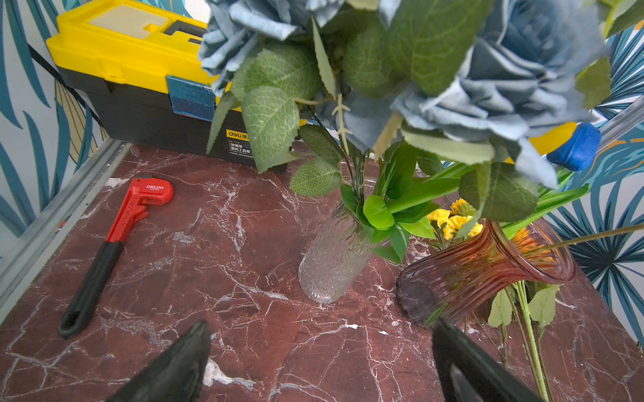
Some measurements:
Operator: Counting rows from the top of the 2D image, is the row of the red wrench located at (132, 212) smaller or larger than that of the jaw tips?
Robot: Smaller.
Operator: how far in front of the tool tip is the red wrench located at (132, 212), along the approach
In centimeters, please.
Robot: 23.2 centimeters.
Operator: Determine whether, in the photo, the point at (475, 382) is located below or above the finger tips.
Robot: Below.
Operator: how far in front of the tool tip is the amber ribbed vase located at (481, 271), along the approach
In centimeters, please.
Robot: 15.0 centimeters.
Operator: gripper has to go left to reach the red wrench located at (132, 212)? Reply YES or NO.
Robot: YES.
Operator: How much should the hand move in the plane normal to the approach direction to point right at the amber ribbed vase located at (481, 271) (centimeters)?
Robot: Right by 20.0 centimeters and down by 11.2 centimeters.
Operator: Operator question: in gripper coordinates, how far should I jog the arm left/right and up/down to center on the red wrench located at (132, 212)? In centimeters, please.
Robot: Left by 28.3 centimeters and down by 7.9 centimeters.
